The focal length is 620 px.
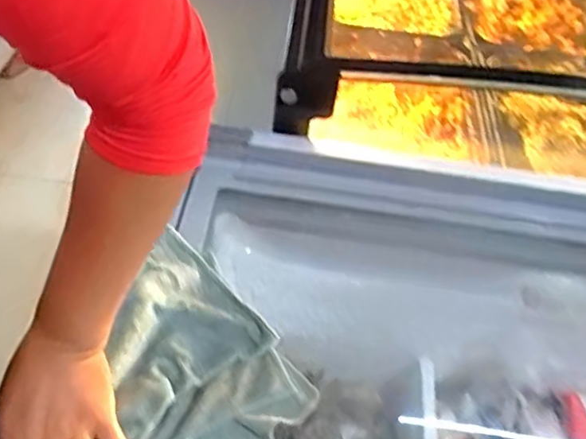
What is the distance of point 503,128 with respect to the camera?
0.907 m

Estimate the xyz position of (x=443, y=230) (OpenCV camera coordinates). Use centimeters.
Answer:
(18.0, 1.2, 74.2)

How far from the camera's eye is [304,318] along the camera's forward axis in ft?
2.744

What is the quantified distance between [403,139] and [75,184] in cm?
60.2

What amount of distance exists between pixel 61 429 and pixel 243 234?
1.122ft

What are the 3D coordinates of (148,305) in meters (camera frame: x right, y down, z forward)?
(-0.128, 0.076, 0.552)

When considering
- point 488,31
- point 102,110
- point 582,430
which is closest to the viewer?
point 102,110

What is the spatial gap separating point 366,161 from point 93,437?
42.2 cm

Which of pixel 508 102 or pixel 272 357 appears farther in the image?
pixel 508 102

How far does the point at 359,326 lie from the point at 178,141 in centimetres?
51.2

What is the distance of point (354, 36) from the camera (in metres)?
1.032

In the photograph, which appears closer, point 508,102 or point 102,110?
point 102,110

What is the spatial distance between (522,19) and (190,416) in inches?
41.37

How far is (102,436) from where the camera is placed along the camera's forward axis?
0.466 m

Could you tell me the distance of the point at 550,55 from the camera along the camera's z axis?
1.050 meters

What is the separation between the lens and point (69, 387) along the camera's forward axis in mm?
464

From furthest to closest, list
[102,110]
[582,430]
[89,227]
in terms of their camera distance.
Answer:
[582,430]
[89,227]
[102,110]

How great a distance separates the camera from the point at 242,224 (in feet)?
2.438

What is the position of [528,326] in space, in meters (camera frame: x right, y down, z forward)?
(0.303, 0.137, 0.805)

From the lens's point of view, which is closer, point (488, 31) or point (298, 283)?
point (298, 283)

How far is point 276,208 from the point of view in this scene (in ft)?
2.435

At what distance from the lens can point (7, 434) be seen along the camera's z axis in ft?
1.470

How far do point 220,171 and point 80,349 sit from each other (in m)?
0.303
